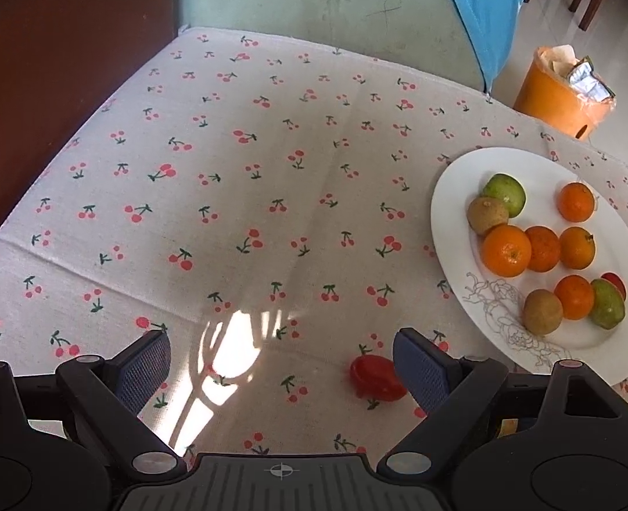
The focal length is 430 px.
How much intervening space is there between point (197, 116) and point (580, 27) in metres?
2.25

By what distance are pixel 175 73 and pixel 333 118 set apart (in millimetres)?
138

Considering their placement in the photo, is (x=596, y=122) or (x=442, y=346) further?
(x=596, y=122)

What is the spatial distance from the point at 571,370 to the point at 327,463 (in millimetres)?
69

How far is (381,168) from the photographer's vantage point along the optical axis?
31.3 cm

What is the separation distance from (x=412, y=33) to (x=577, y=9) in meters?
2.30

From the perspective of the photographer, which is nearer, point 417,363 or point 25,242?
point 417,363

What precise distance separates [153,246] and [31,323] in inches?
3.31

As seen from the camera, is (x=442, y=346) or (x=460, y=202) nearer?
(x=442, y=346)

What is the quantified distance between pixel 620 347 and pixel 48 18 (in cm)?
43.7

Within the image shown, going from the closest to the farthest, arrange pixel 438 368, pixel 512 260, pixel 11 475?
pixel 11 475
pixel 438 368
pixel 512 260

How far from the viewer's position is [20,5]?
0.17 metres

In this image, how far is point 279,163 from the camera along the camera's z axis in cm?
29.5

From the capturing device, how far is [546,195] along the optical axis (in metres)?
0.32

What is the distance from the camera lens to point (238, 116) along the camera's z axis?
314 millimetres

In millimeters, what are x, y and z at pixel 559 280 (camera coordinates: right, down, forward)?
(179, 20, 279)

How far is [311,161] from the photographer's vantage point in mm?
301

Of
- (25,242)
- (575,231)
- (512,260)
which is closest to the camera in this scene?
(25,242)

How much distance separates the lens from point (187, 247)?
0.24m

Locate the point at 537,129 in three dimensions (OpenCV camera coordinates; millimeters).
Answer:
(227, -123, 383)

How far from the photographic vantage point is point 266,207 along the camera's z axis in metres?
0.27

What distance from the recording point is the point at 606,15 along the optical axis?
209.4 centimetres

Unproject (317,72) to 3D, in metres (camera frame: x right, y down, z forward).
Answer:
(0.005, -0.164, 0.367)
